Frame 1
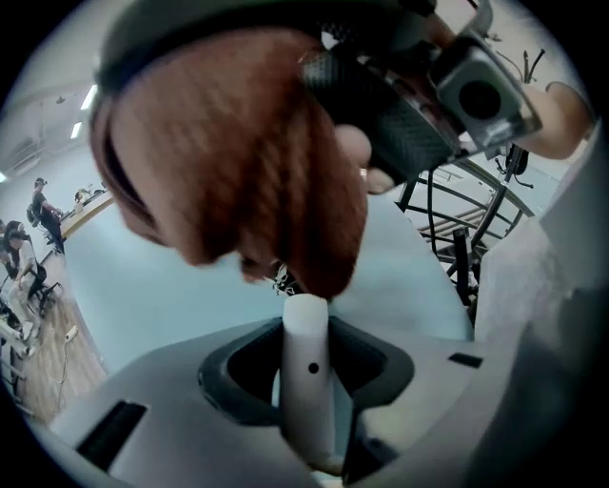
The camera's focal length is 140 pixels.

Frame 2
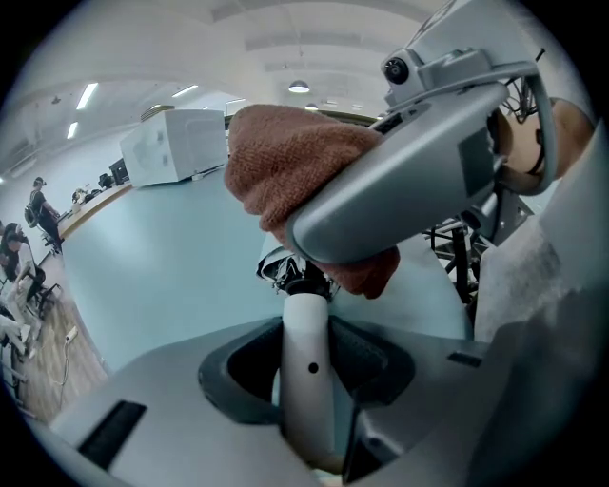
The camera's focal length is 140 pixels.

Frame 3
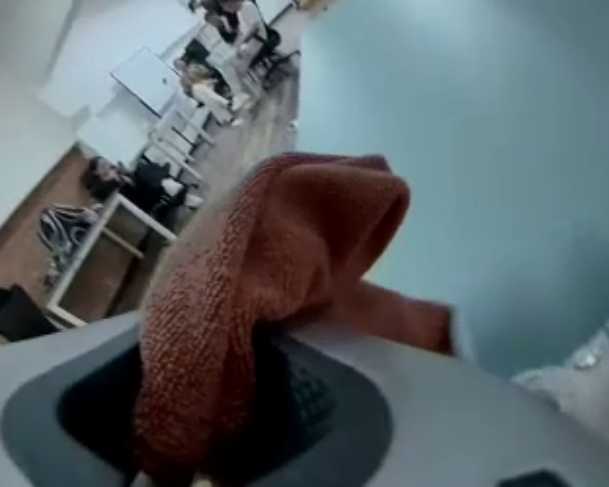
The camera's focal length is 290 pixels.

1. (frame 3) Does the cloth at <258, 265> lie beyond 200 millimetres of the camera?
Nope.
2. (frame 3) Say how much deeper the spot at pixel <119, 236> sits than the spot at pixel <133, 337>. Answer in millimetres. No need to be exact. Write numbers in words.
Two thousand six hundred seventy-two millimetres.
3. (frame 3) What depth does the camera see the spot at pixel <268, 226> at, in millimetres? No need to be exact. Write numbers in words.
Ninety millimetres.
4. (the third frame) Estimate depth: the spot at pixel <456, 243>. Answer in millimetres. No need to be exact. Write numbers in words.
Two hundred eighteen millimetres.
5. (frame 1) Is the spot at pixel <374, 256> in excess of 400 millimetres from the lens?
Nope.
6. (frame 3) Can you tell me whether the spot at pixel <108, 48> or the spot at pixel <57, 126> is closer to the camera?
The spot at pixel <57, 126>.
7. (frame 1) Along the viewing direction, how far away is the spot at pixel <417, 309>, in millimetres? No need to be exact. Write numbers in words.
One hundred eighteen millimetres.
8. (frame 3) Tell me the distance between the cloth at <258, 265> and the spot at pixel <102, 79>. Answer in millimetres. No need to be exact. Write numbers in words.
Four thousand two hundred ninety-six millimetres.
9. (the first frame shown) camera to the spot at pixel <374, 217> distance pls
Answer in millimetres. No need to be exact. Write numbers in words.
Two hundred sixty-nine millimetres.
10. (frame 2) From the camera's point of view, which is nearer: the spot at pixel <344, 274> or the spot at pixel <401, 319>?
The spot at pixel <344, 274>.
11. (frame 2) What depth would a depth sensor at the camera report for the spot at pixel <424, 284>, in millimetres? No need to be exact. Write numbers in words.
One hundred forty-one millimetres.
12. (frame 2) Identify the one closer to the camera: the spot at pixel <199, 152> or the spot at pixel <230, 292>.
The spot at pixel <230, 292>.
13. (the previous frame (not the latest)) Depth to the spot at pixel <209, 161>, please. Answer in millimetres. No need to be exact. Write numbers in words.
Four hundred seventy-three millimetres.
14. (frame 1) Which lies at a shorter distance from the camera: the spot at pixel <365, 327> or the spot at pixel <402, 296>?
The spot at pixel <365, 327>.
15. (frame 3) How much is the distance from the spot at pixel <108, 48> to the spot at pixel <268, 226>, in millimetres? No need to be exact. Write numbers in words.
Four thousand seven hundred eighty-five millimetres.
